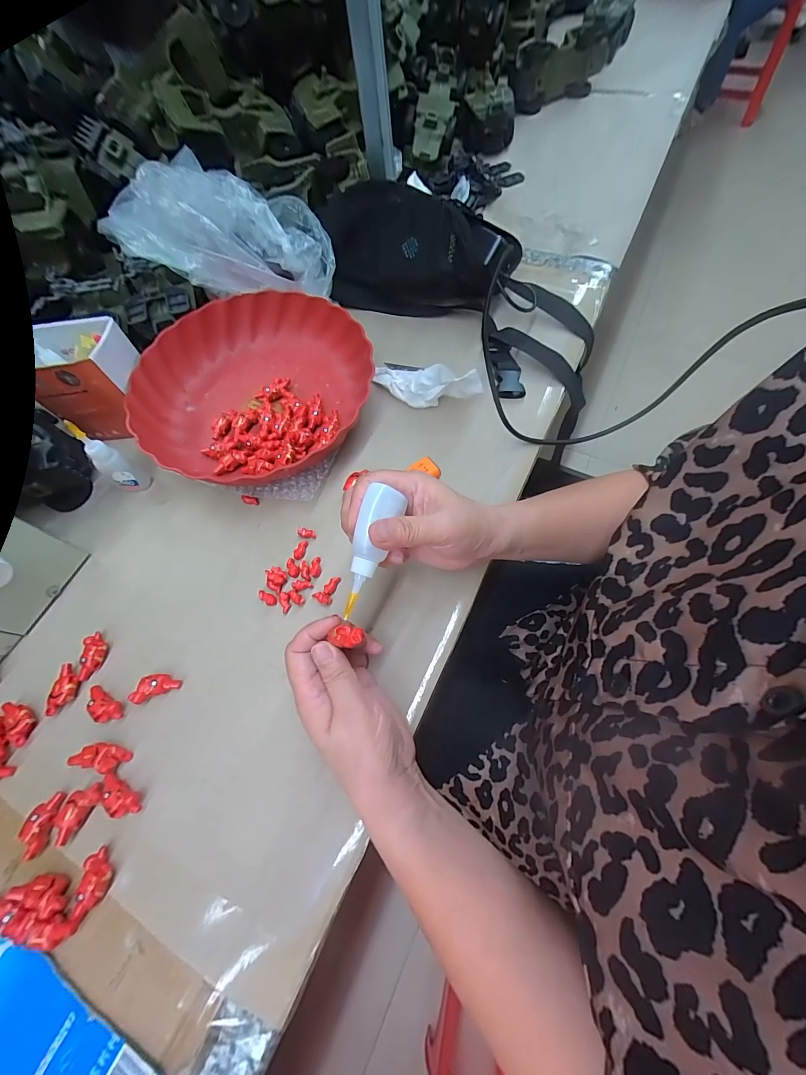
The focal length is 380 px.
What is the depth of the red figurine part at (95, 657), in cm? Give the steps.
Edges: (97, 632), (85, 682)
Physical size ≈ 4.3 cm
Apparent size = √((97 − 85)² + (682 − 632)²) = 51 px
Depth = focal length × physical size ÷ apparent size = 380 × 4.3 ÷ 51 = 32.0 cm
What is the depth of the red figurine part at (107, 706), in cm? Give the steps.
Edges: (99, 685), (99, 723)
Physical size ≈ 3.0 cm
Apparent size = 723 − 685 = 38 px
Depth = focal length × physical size ÷ apparent size = 380 × 3.0 ÷ 38 = 30.0 cm
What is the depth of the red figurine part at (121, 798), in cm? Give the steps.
Edges: (115, 773), (115, 819)
Physical size ≈ 3.3 cm
Apparent size = 819 − 773 = 46 px
Depth = focal length × physical size ÷ apparent size = 380 × 3.3 ÷ 46 = 27.3 cm
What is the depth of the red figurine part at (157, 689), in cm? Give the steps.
Edges: (128, 701), (180, 680)
Physical size ≈ 4.6 cm
Apparent size = √((180 − 128)² + (701 − 680)²) = 56 px
Depth = focal length × physical size ÷ apparent size = 380 × 4.6 ÷ 56 = 31.2 cm
